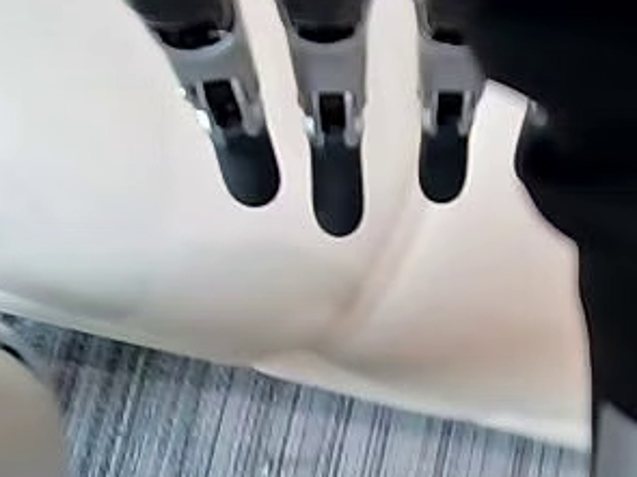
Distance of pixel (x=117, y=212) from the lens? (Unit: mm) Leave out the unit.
233
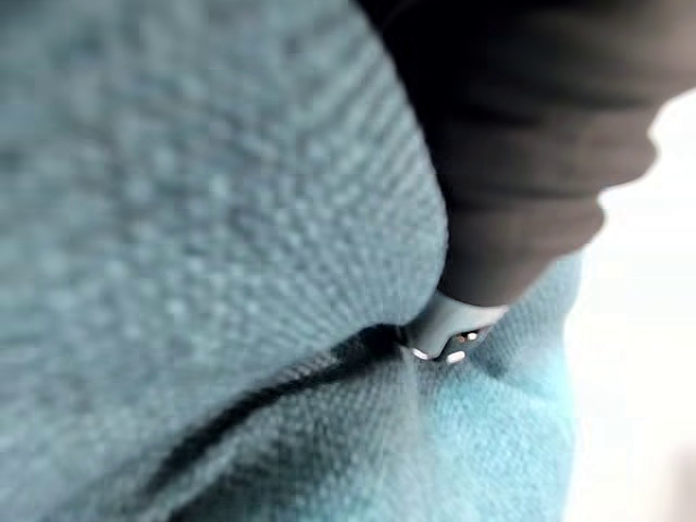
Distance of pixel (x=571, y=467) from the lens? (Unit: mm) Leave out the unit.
102
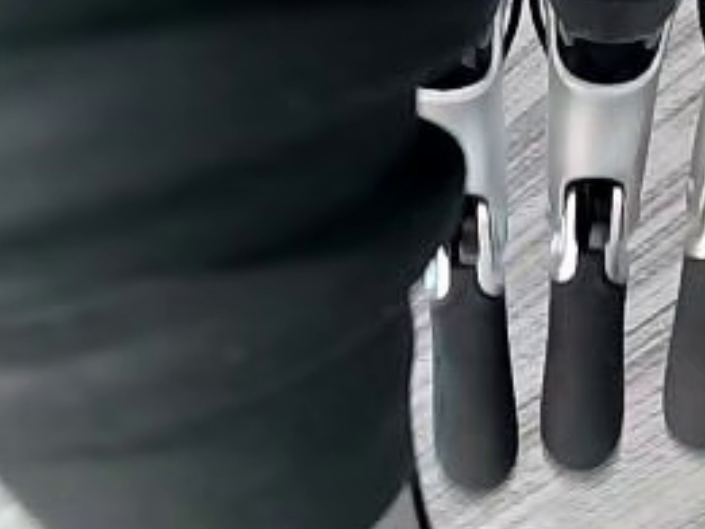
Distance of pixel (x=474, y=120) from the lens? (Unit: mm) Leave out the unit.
119
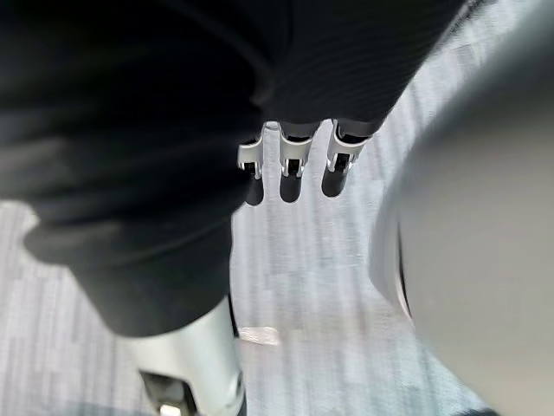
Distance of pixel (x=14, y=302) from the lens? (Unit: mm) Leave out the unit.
1040
